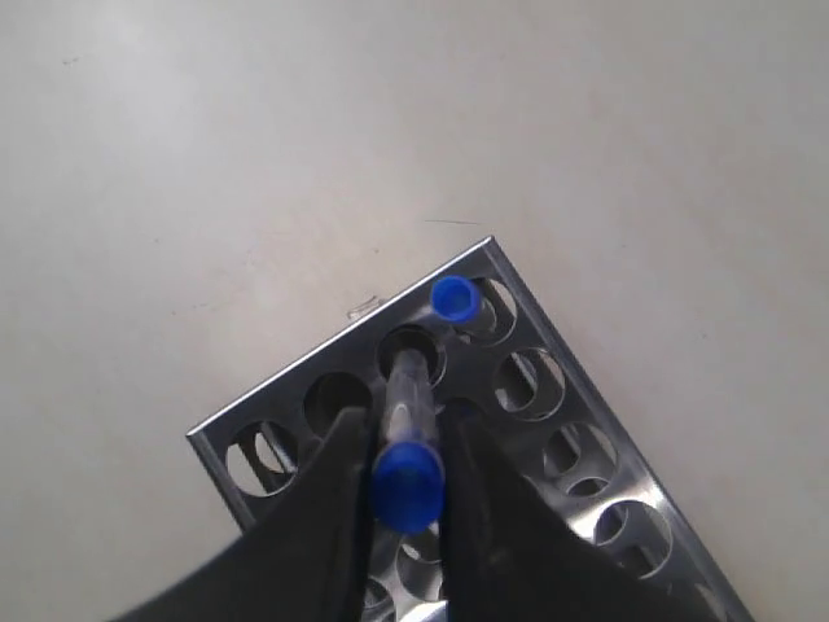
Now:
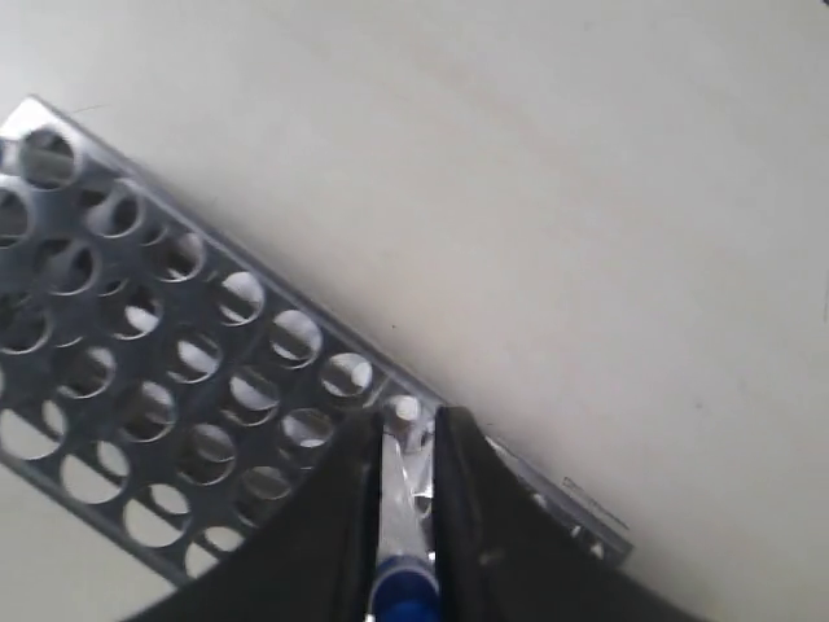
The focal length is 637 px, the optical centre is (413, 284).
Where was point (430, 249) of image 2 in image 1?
[764, 490]
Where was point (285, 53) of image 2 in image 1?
[659, 220]
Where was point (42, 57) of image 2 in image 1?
[411, 155]
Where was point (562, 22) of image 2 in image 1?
out of view
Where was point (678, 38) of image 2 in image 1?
out of view
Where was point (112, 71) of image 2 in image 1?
[475, 189]
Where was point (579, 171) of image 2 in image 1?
out of view
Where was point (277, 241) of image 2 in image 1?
hidden
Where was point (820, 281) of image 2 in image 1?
out of view
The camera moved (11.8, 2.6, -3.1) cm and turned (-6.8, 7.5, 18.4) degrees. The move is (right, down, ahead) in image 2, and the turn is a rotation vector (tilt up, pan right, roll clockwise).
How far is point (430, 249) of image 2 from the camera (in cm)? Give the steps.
Same point in image 1: (764, 490)
Lens distortion: small
Without the rotation = (764, 490) rotated by (6.8, -7.5, -18.4) degrees = (688, 303)
Disparity in x = 688 − 430 = 258 px
Pixels from centre = 688 − 413 = 275 px
Depth = (focal length × move right − pixels from centre × move ahead) / disparity = (637 × 11.8 − 275 × (-3.1)) / 258 = (7516.6 − (-852.5)) / 258 = 8369.1 / 258 = 32.4 cm
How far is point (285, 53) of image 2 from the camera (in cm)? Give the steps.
Same point in image 1: (659, 220)
Lens distortion: small
Without the rotation = (659, 220) rotated by (6.8, -7.5, -18.4) degrees = (530, 86)
Disparity in x = 530 − 285 = 245 px
Pixels from centre = 530 − 413 = 117 px
Depth = (focal length × move right − pixels from centre × move ahead) / disparity = (637 × 11.8 − 117 × (-3.1)) / 245 = (7516.6 − (-362.7)) / 245 = 7879.3 / 245 = 32.2 cm
